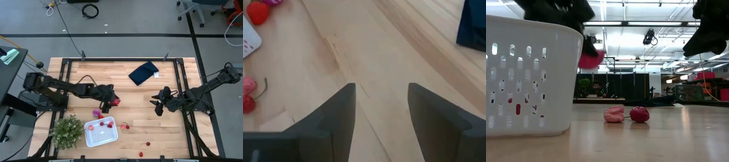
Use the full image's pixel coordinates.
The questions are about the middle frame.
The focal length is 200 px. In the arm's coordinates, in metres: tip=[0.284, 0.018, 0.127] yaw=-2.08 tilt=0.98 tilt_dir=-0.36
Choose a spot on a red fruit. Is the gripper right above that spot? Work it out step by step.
Red fruit: pixel (258, 11)
Where the gripper would land: (401, 140)
Gap right in the picture ≈ -0.244 m
Gap up in the picture ≈ 0.229 m
Picture right, in the arm's axes = (cos(yaw), sin(yaw)) = (cos(-2.08), sin(-2.08)) = (-0.487, -0.873)
Picture up, in the arm's axes = (-sin(yaw), cos(yaw)) = (0.873, -0.487)
Move = gap right × picture right + gap up × picture up = -0.244 × (-0.487, -0.873) + 0.229 × (0.873, -0.487) = (0.319, 0.101) m
Target = tip + move = (0.284, 0.018) + (0.319, 0.101) = (0.603, 0.119) m
Distance to move = √(0.319² + 0.101²) = 0.335 m
Lined up (within 0.02 m)? 0.335 ≥ 0.02, so no
